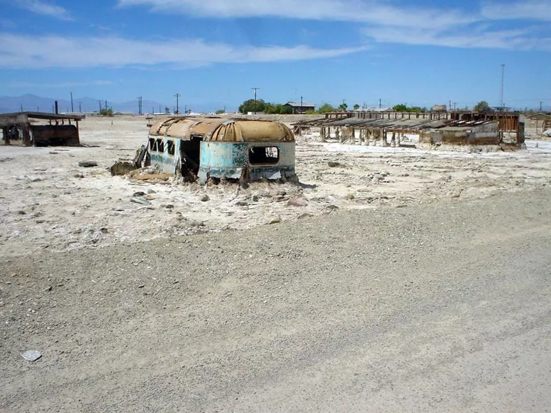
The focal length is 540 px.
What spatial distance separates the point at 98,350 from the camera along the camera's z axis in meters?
4.89

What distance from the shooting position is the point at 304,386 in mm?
4309

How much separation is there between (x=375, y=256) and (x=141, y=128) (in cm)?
5400

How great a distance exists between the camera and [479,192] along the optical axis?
15547 mm

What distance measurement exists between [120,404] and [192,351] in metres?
0.91

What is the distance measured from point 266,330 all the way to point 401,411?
168 centimetres

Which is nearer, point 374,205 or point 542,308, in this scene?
point 542,308

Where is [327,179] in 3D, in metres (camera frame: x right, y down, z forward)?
(1.78, -0.93, 18.41)

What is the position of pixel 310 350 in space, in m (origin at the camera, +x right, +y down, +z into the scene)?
(0.32, 1.30, 4.89)

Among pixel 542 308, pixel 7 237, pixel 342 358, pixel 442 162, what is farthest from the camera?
pixel 442 162

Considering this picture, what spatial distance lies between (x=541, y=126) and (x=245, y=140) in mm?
51609

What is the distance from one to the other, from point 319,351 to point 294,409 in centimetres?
91

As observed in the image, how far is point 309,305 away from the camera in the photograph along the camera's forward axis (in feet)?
19.3

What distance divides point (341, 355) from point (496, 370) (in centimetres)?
130

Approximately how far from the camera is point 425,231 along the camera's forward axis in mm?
8906

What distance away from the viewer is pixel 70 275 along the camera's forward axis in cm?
648

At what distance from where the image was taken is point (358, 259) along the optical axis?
7.42 metres

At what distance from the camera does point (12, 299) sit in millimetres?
5805

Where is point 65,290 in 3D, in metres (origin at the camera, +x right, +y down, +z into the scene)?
(-2.37, 0.95, 6.07)

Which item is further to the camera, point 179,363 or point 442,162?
point 442,162

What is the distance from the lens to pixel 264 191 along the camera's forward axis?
1461 cm

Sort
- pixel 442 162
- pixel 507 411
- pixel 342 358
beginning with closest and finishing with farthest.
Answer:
pixel 507 411 < pixel 342 358 < pixel 442 162
